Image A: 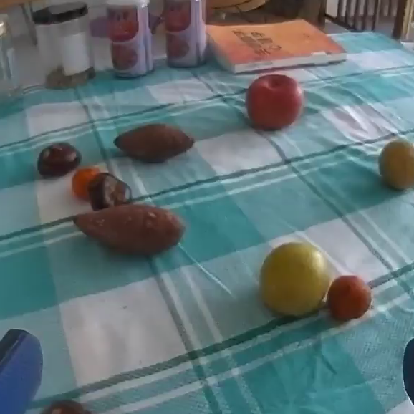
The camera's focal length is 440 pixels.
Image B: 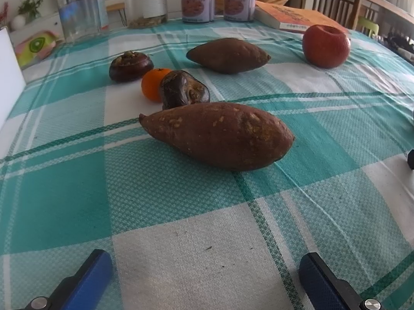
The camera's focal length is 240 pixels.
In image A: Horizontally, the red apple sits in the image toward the right.
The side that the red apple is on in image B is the right.
